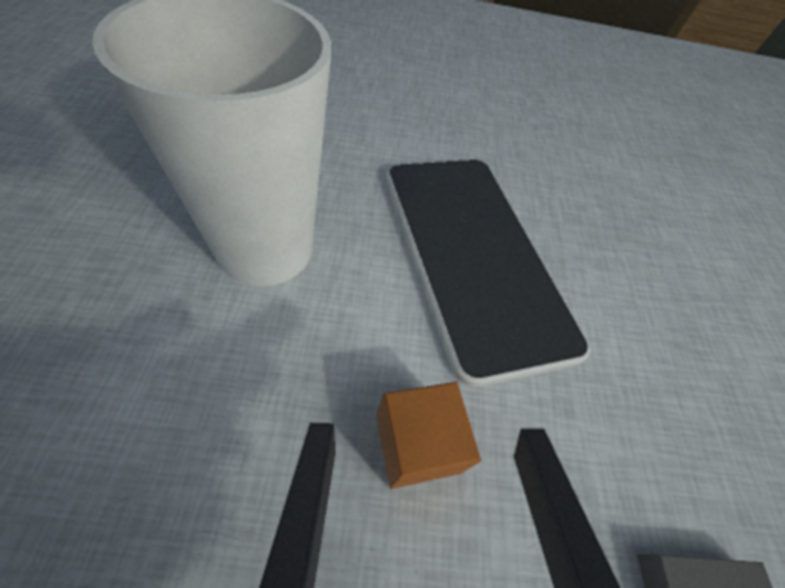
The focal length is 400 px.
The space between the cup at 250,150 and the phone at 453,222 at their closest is 54mm.
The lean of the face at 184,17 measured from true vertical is 6°.
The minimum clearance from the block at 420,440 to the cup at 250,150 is 83mm.
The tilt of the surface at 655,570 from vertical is 1°.
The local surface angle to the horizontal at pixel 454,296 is 0°.
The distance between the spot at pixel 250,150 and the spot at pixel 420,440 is 117mm.
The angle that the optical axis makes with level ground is 56°.
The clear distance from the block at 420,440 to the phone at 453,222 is 15mm.
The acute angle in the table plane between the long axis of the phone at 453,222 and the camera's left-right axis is 75°.
